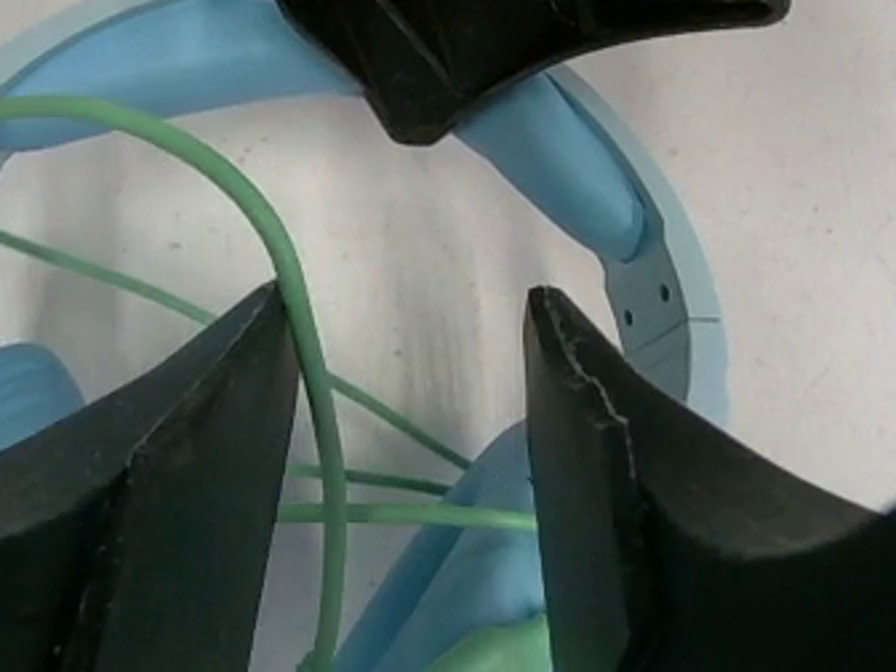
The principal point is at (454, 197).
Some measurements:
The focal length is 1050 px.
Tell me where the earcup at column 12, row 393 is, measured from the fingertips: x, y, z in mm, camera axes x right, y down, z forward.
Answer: -76, 20, 44
